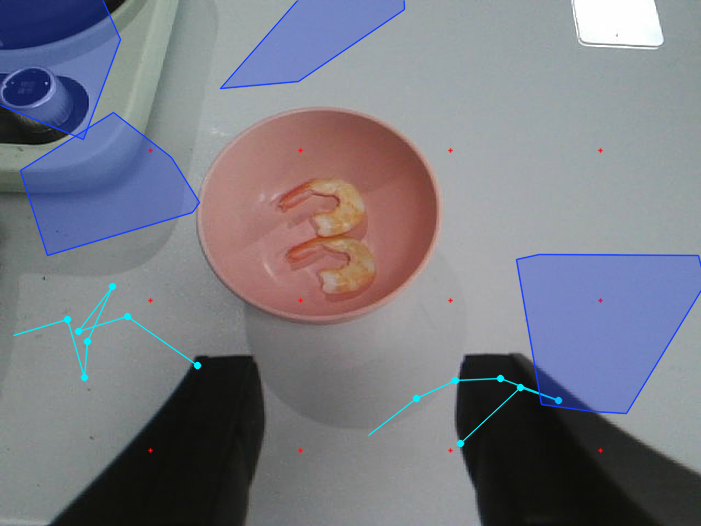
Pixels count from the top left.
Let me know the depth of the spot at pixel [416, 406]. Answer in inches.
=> around 12.4 inches
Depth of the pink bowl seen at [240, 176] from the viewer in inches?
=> around 12.8 inches
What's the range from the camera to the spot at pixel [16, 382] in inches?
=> around 12.5 inches
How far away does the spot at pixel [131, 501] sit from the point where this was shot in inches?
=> around 2.9 inches
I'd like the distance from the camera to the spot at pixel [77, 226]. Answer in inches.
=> around 14.1 inches
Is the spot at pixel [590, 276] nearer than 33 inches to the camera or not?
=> yes
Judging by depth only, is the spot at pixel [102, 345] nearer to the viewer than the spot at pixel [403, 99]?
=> yes
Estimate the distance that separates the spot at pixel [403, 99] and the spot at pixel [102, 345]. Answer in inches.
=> around 10.5 inches
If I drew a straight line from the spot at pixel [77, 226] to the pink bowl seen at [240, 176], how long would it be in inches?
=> around 4.8 inches
